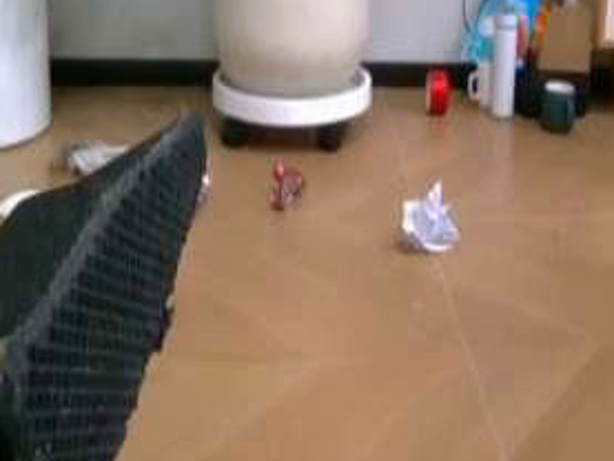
Input: I need to know which is nearer the camera, the spot at pixel (29, 25) or the spot at pixel (380, 262).
Output: The spot at pixel (380, 262) sits closer.
Input: how much farther is the spot at pixel (103, 91) compared to the spot at pixel (581, 149)
Output: 0.41 m, approximately.
Input: Report the depth value at the spot at pixel (453, 43).
Output: Around 2.15 m.
Input: Report the depth value at the spot at pixel (475, 129).
Output: Estimated at 1.86 m.
Input: What's the distance to the spot at pixel (105, 87) from the camera position?
Output: Roughly 2.16 m from the viewpoint.
